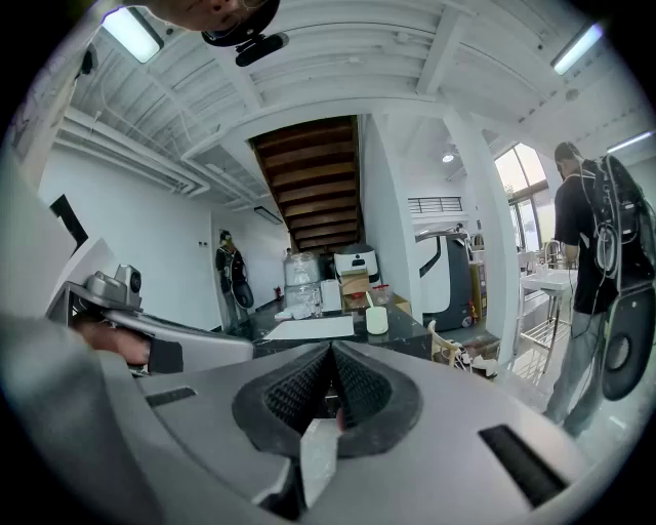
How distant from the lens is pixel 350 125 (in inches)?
58.29

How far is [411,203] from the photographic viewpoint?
631.6cm

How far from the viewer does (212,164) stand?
1544 millimetres

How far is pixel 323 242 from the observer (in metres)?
3.122

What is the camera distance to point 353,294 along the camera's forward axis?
166.9 cm

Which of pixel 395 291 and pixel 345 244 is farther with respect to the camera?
pixel 345 244

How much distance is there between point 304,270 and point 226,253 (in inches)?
66.61

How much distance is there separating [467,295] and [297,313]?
5.602 feet

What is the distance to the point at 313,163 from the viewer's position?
1.896m

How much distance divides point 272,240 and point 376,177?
3812mm

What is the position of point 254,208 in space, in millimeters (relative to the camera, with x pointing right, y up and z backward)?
(-1679, 1246, -3127)

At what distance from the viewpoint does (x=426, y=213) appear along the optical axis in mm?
6270

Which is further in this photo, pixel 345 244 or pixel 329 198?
pixel 345 244

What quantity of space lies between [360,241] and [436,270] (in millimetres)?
1820

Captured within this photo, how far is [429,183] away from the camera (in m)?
6.015

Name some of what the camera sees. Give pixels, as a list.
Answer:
- person [596,256]

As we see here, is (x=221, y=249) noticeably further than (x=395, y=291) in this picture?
Yes

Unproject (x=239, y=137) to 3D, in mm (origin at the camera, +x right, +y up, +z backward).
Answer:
(-1017, 1417, -1294)
